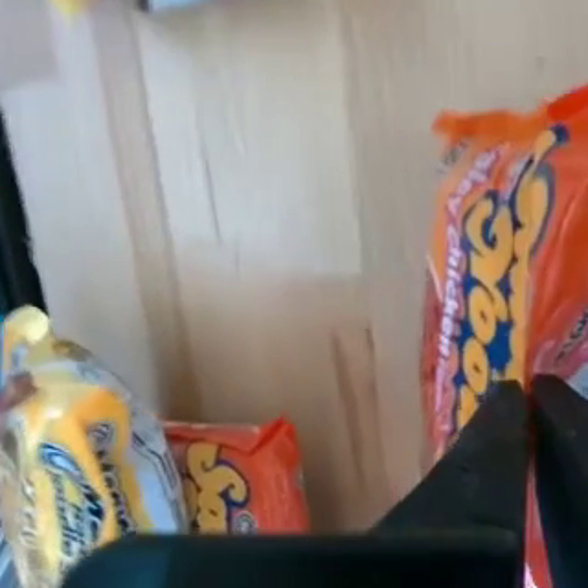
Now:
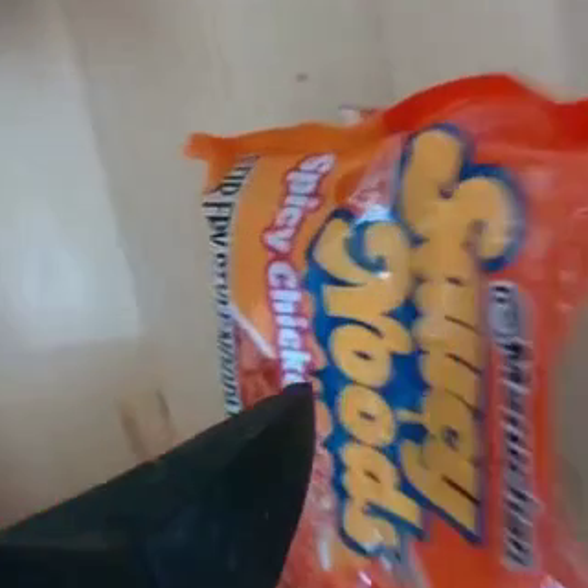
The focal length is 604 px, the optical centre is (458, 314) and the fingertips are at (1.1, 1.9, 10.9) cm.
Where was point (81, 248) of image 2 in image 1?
[321, 195]
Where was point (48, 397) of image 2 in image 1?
[276, 317]
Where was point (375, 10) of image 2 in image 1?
out of view
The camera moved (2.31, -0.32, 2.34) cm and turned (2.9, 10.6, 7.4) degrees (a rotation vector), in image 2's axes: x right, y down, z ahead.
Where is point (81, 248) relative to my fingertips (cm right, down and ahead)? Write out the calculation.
In image 1: (321, 195)
Lens distortion: small
Without the rotation = (321, 195) rotated by (-2.9, -10.6, -7.4) degrees = (185, 247)
Shift in x = 185 - 81 = 104 px
Pixels from centre = 185 - 458 = -273 px
Depth = (focal length * move right - pixels from centre * move ahead) / shift = (604 * 2.31 - (-273) * 2.34) / 104 = (1395.24 - (-638.82)) / 104 = 2034.06 / 104 = 19.6 cm
Right of the camera: about -12.4 cm
Down from the camera: about -2.1 cm
Offset = (right, down, depth) - fingertips = (-12.4, -2.1, 19.6) - (1.1, 1.9, 10.9) = (-13.5, -4.0, 8.7) cm
Is that point where the fingertips would close? no
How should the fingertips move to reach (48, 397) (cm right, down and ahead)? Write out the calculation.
In image 1: (276, 317)
Lens distortion: small
Without the rotation = (276, 317) rotated by (-2.9, -10.6, -7.4) degrees = (149, 382)
Shift in x = 149 - 48 = 101 px
Pixels from centre = 149 - 458 = -309 px
Depth = (focal length * move right - pixels from centre * move ahead) / shift = (604 * 2.31 - (-309) * 2.34) / 101 = (1395.24 - (-723.06)) / 101 = 2118.3 / 101 = 21.0 cm
Right of the camera = (x - centre x) * depth / focal length = (48 - 458) * 21.0 / 604 = -14.3 cm
Down from the camera = (y - centre y) * depth / focal length = (397 - 314) * 21.0 / 604 = 2.9 cm
Offset = (right, down, depth) - fingertips = (-14.3, 2.9, 21.0) - (1.1, 1.9, 10.9) = (-15.4, 1.0, 10.1) cm
Is that point where the fingertips would close? no
